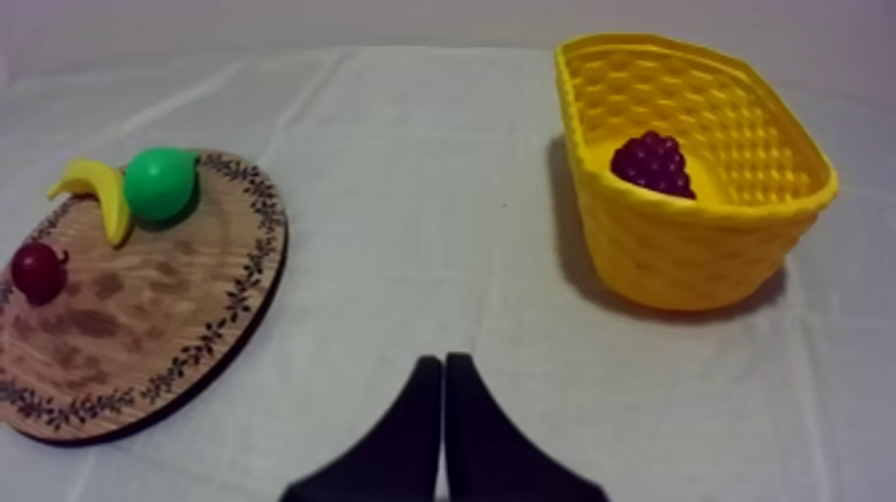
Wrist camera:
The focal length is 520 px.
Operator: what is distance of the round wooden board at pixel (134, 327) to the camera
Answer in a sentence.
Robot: It's 12.1 in away.
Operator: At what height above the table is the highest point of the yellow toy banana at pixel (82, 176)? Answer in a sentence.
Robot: It reaches 1.5 in.
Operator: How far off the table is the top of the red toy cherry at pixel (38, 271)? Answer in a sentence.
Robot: It reaches 1.5 in.
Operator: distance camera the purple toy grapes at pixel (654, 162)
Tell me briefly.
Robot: 13.9 in.
